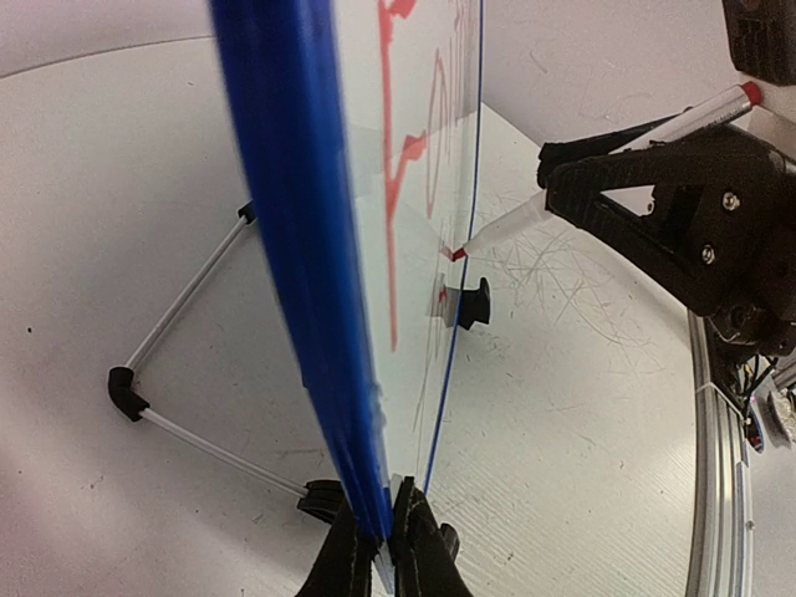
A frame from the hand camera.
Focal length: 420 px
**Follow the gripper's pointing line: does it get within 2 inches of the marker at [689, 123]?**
No.

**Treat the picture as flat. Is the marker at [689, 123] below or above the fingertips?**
The marker at [689, 123] appears above the fingertips in the picture.

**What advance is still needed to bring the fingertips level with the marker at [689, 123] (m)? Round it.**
0.06 meters or so.

